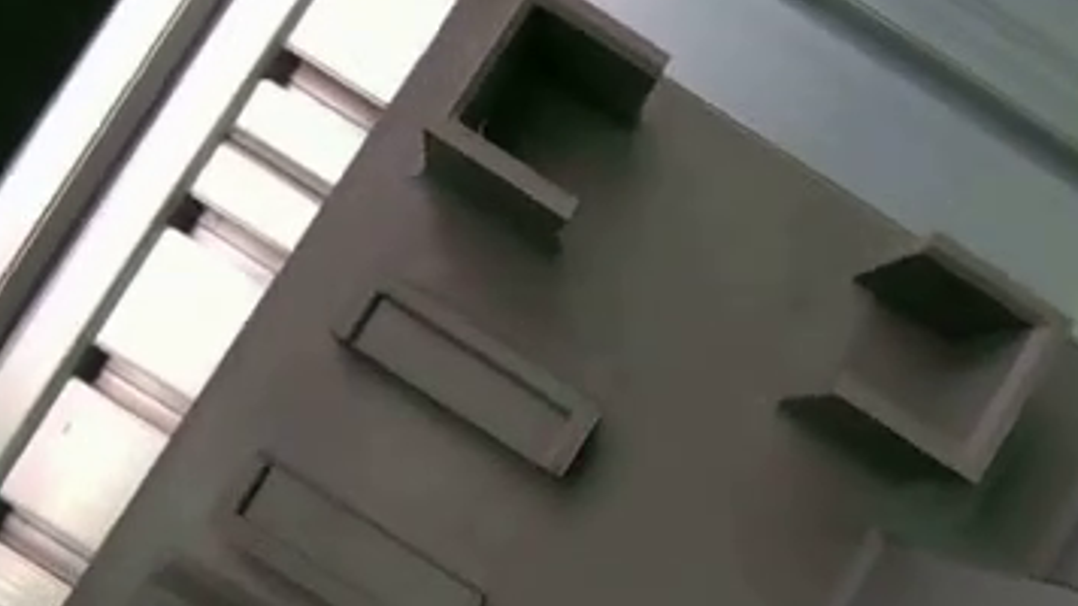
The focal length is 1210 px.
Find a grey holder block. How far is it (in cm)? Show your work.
Position in the image: (443, 356)
Edge pixels: (358, 303), (584, 444)
Span in the image = sqrt((584 - 358)**2 + (444 - 303)**2) = 266 px
Actual span ~ 5.6 cm
Distance from the camera = focal length * actual span / span in the image = 1210 * 5.6 / 266 = 25.5 cm
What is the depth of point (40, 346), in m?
0.266
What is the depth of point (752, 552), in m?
0.264
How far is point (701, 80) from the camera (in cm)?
27.3
